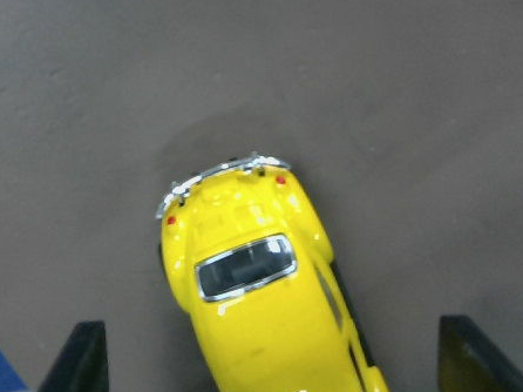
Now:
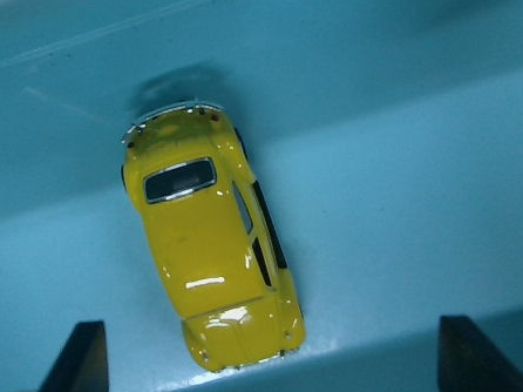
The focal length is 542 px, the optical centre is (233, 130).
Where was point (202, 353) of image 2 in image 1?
out of view
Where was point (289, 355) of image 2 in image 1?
out of view
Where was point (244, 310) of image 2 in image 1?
out of view
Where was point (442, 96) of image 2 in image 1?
out of view
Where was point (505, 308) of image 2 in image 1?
out of view
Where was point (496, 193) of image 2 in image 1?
out of view
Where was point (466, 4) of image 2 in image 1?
out of view
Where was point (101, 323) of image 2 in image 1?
on the gripper
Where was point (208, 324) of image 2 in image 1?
out of view
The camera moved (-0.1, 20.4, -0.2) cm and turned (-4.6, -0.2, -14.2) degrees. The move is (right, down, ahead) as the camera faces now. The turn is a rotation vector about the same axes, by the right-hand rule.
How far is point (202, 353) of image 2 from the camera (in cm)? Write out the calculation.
In image 1: out of view, so can't triangulate
Estimated depth: about 20.6 cm
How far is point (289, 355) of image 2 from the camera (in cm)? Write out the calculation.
In image 1: out of view, so can't triangulate
Estimated depth: about 23.0 cm
